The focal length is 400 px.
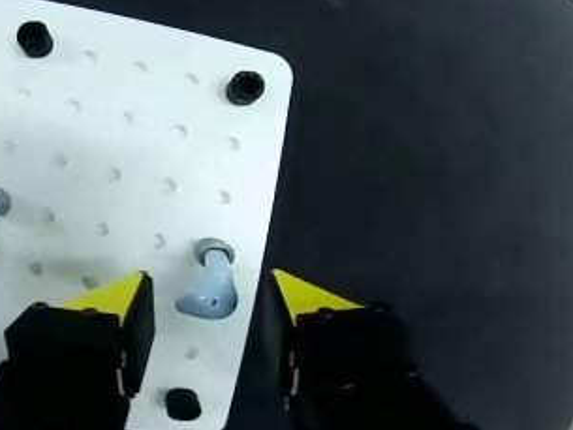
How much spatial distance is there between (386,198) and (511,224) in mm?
97

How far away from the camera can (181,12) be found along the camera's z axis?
0.139 m

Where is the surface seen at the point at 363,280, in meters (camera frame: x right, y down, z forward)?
(0.034, 0.029, 0.170)

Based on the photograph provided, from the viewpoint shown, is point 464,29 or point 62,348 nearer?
point 62,348

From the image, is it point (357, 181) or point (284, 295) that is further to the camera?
point (357, 181)

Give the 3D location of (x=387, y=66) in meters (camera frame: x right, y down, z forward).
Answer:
(0.050, -0.068, 0.175)

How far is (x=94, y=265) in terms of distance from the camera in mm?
127

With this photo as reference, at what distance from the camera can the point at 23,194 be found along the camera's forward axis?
11.7 cm

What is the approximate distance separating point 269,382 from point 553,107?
252 mm

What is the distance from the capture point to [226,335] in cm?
14.5

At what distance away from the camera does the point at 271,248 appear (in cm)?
15.4

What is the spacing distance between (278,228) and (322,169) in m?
0.030

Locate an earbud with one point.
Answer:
(203,288)

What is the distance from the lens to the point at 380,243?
0.567 feet

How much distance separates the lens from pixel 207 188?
0.464 feet

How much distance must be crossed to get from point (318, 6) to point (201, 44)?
0.197 feet

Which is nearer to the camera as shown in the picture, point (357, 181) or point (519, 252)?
point (357, 181)

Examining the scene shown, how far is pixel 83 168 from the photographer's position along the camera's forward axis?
125 mm
